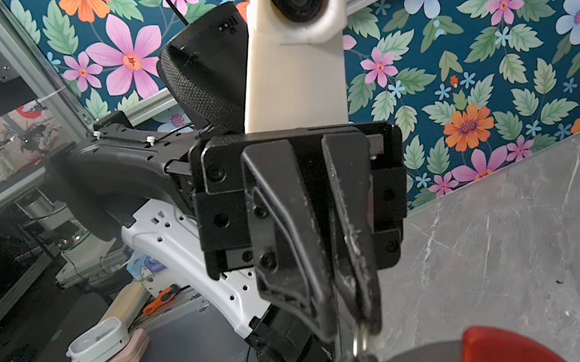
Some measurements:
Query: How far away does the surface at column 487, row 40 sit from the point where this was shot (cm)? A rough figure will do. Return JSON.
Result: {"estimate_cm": 64}
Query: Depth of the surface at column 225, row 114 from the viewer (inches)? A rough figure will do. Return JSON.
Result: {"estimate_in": 9}
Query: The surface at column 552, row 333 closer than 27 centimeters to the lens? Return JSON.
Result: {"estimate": false}
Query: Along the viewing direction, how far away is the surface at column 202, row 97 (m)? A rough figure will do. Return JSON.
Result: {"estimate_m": 0.24}
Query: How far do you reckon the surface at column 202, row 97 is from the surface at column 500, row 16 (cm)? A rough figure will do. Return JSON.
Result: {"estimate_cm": 62}
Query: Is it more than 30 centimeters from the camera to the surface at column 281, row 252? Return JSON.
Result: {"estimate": false}
